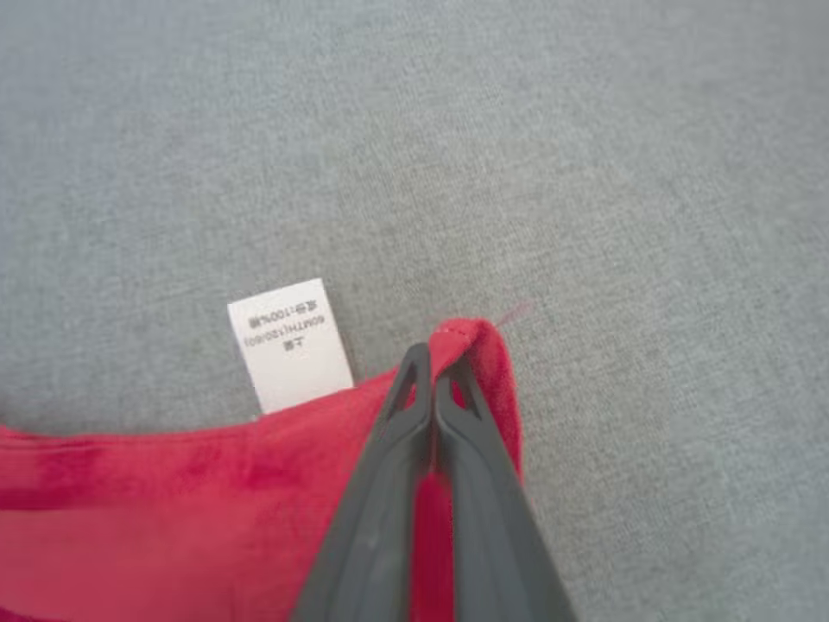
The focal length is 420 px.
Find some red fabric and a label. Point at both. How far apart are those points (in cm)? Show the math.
Red fabric: at (104, 528), depth ≈ 11.9 cm
Label: at (285, 326), depth ≈ 13.6 cm
Offset across the image ≈ 7.6 cm
Depth offset = 13.6 − 11.9 = 1.7 cm
Total distance = √(offset across the image² + depth offset²) = √(7.6² + 1.7²) = 7.8 cm
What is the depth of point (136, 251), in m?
0.145
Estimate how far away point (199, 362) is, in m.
0.133
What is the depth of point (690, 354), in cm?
13.6
